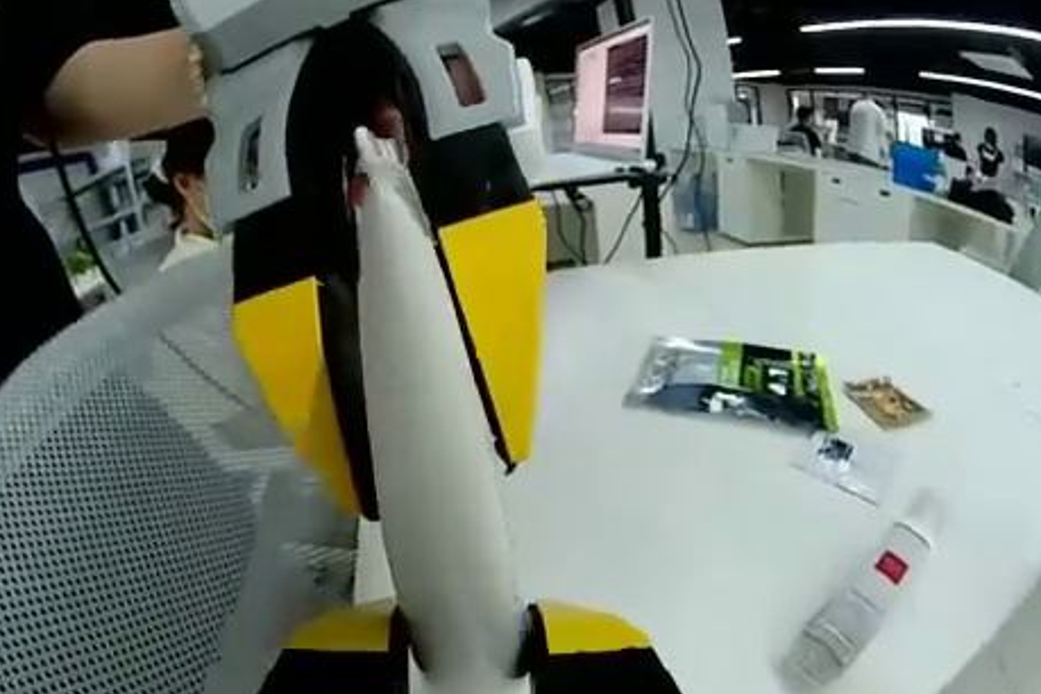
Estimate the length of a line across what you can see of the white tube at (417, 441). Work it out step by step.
Real size ≈ 2.1 cm
Opposite edges: (373, 450), (489, 428)
Apparent size = √((489 - 373)² + (450 - 428)²) = 118 px
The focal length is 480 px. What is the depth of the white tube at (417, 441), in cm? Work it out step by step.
Distance = focal length × real size / apparent size = 480 × 2.1 / 118 = 8.5 cm
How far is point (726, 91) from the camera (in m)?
3.426
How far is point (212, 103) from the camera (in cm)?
10.7
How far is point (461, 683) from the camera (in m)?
0.089
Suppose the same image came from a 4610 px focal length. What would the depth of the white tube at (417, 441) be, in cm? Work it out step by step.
Distance = focal length × real size / apparent size = 4610 × 2.1 / 118 = 82.0 cm
